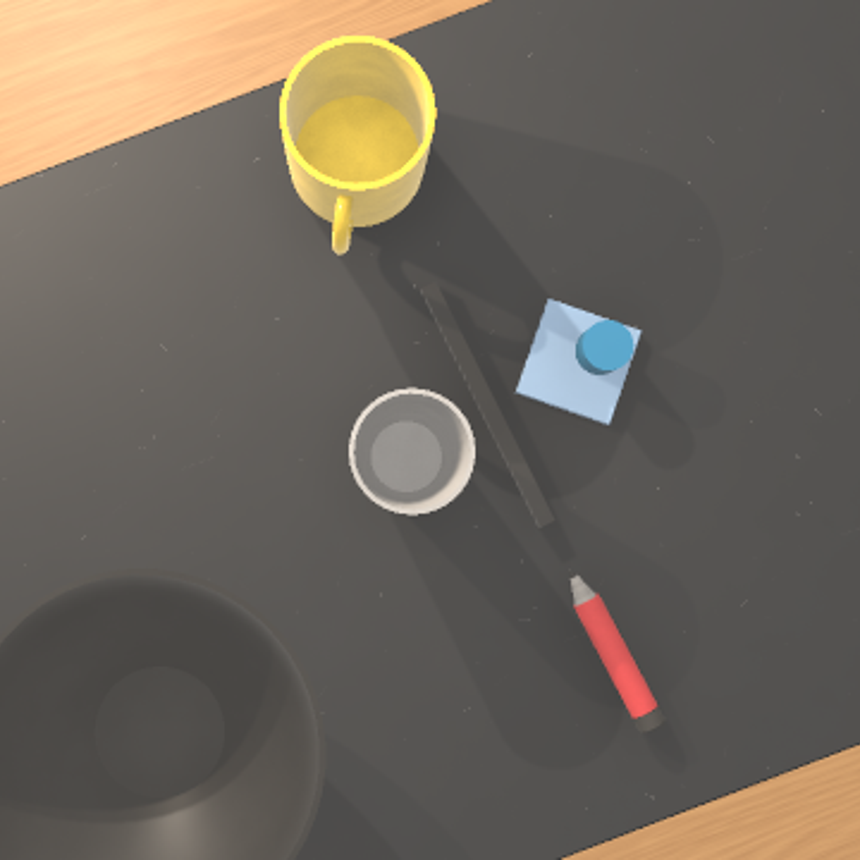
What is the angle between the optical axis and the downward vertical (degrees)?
4°.
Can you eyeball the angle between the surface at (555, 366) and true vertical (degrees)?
90°.
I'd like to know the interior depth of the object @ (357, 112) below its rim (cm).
11.1 centimeters.
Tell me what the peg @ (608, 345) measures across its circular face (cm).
3.2 centimeters.
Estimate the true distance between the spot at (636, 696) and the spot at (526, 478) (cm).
15.6 centimeters.
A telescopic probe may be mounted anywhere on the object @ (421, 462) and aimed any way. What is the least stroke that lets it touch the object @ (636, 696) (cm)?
10.1 centimeters.
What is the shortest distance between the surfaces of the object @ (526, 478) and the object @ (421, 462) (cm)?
2.9 centimeters.
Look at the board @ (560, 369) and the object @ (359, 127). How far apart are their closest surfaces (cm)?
11.3 centimeters.
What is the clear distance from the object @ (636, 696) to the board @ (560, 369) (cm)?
9.8 centimeters.
